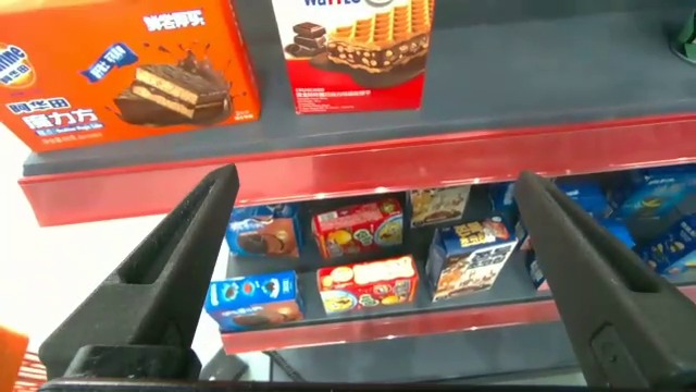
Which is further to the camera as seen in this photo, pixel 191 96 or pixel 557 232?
pixel 191 96

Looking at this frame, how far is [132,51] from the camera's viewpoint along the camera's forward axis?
21.8cm

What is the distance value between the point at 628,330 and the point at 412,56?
0.664 feet

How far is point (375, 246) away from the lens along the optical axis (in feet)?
2.108

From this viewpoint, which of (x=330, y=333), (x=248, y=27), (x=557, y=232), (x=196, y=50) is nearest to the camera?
(x=557, y=232)

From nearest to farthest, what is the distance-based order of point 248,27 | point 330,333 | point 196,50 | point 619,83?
point 196,50 < point 619,83 < point 248,27 < point 330,333

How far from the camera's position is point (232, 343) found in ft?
1.897

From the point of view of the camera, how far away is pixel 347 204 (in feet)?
2.023

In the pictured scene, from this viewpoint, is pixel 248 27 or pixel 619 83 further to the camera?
pixel 248 27

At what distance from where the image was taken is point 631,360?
73mm

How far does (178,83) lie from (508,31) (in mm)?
289

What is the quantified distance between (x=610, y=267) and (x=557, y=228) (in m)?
0.017

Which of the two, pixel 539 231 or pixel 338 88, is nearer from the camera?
pixel 539 231

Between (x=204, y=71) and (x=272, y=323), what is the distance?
438mm

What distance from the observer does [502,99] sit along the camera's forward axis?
0.272 m

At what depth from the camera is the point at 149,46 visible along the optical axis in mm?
217

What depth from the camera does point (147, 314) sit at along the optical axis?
71mm

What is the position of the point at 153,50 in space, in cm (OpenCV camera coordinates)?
(-12.1, -9.2, 21.9)

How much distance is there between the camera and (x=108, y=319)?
6.9cm

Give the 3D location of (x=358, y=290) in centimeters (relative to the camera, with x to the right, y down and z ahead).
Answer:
(1.5, 13.7, 54.1)

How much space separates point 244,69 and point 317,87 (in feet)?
0.166

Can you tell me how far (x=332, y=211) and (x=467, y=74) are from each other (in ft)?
1.158

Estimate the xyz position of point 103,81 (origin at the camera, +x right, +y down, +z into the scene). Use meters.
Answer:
(-0.160, -0.077, 0.231)
